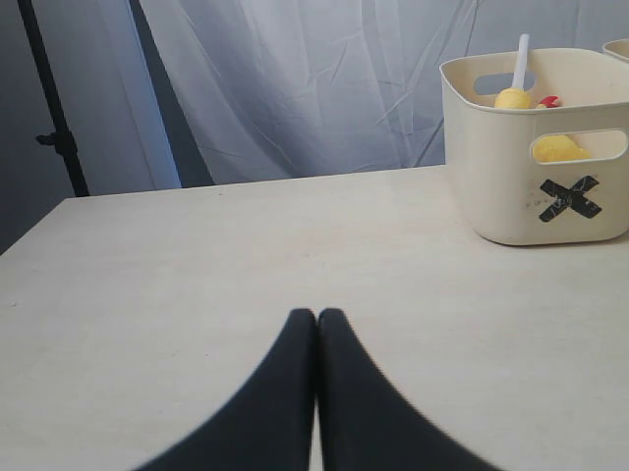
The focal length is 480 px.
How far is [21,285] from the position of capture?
1.753 ft

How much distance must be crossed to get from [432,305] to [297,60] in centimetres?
51.8

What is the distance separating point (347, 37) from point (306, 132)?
185 mm

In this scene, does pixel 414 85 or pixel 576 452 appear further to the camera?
pixel 414 85

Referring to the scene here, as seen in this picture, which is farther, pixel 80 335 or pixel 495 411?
pixel 80 335

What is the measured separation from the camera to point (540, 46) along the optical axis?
2.435 ft

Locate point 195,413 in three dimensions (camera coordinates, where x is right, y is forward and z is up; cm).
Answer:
(-8.6, 35.2, -14.5)

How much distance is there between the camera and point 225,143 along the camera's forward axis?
3.199 feet

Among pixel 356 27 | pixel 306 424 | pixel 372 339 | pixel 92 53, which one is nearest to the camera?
pixel 306 424

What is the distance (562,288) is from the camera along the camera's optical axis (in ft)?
1.388

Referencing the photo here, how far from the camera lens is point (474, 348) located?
0.376 meters

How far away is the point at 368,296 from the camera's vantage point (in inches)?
17.56

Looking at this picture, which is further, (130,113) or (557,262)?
(130,113)

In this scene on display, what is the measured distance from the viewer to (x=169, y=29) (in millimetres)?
863

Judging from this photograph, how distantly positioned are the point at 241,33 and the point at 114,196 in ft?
1.104

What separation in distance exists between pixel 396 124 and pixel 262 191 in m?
0.283

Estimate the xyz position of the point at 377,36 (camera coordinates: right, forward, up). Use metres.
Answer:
(0.099, 0.752, 0.274)

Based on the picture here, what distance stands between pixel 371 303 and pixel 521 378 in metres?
0.136

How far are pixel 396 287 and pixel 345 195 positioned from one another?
0.207 metres

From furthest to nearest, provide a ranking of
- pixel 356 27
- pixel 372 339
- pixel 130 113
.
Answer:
1. pixel 130 113
2. pixel 356 27
3. pixel 372 339

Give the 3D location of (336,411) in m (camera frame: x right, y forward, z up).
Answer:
(0.003, 0.074, -0.030)

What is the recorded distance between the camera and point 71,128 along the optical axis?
87.2 cm

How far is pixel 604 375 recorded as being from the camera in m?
0.340
